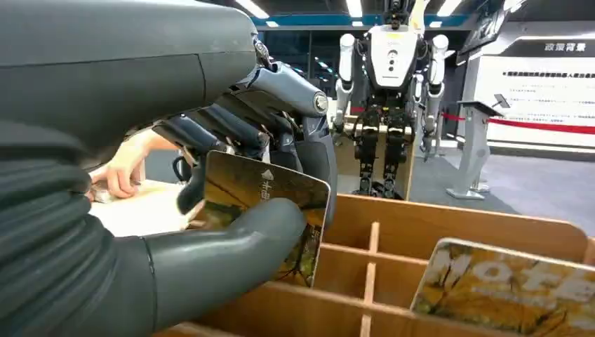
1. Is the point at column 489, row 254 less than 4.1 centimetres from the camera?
No.
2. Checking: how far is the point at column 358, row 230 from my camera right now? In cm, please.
Approximately 14.9 centimetres.
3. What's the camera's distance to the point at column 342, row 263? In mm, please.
Approximately 128 millimetres.
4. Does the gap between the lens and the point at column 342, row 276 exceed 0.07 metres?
Yes.
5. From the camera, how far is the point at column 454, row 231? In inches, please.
Approximately 5.4 inches.
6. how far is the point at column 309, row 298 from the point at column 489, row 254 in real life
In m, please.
Approximately 0.061 metres.
